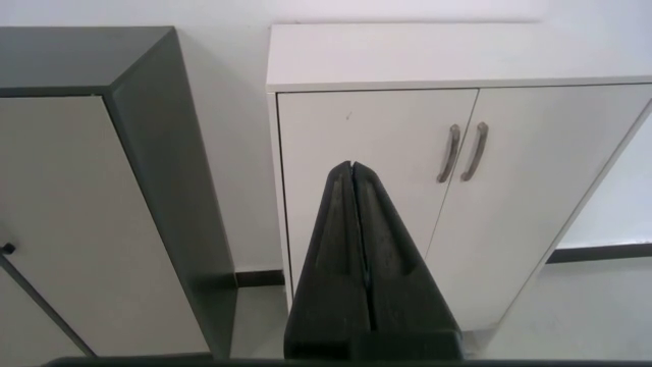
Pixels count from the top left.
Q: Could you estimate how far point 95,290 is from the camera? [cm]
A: 54.4 cm.
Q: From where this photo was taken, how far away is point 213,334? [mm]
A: 706 mm.
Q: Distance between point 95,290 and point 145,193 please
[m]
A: 0.249 m.
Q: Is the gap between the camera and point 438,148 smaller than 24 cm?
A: No.
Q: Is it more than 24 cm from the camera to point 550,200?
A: Yes.
